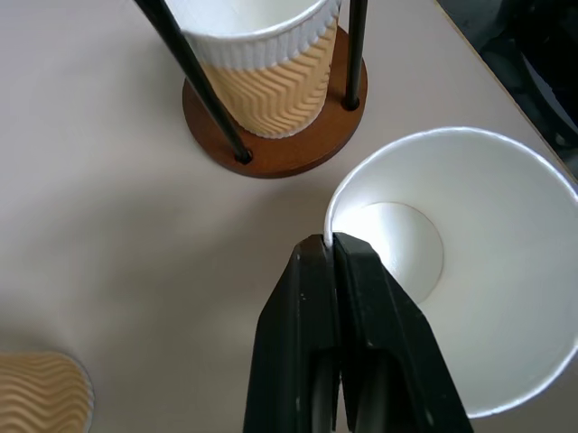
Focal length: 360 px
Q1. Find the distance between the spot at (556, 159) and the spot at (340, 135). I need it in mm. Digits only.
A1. 115

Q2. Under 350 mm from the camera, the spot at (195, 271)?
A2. Yes.

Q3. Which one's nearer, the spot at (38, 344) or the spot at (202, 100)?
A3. spot at (202, 100)

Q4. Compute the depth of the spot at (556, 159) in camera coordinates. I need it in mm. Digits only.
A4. 186

